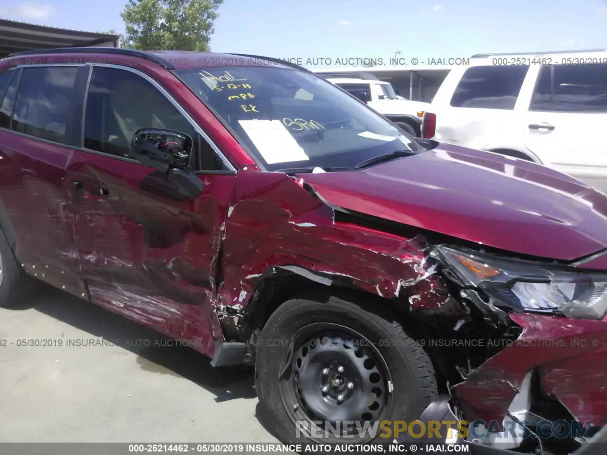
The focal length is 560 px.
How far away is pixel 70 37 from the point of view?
1222cm

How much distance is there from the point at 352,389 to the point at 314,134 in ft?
4.64

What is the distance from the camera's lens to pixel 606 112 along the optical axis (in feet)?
19.6

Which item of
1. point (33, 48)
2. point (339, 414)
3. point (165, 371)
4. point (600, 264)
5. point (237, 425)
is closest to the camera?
point (600, 264)

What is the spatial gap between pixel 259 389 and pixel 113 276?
3.91 feet

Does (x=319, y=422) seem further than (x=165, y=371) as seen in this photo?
No

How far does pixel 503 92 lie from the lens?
654cm

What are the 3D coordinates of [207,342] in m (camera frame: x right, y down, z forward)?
(-0.49, 0.58, 2.86)

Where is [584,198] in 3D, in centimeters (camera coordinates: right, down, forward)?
(137, -14, 275)

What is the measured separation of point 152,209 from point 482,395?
1.84 meters

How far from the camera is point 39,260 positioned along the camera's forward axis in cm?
380

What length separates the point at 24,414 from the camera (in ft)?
10.2

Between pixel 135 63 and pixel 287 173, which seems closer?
pixel 287 173

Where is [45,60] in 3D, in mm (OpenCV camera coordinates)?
(-1805, -1171, 3938)

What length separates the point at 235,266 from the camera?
2650 millimetres

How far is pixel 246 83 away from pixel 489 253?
181 centimetres

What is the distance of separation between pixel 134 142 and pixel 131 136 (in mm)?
501

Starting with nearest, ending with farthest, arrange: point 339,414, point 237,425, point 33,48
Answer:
point 339,414, point 237,425, point 33,48

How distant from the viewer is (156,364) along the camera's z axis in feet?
12.0

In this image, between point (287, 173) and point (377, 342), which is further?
point (287, 173)

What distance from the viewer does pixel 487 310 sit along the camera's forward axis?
2.01 meters

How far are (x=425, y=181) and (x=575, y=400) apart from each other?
43.6 inches

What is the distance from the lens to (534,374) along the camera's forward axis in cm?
202
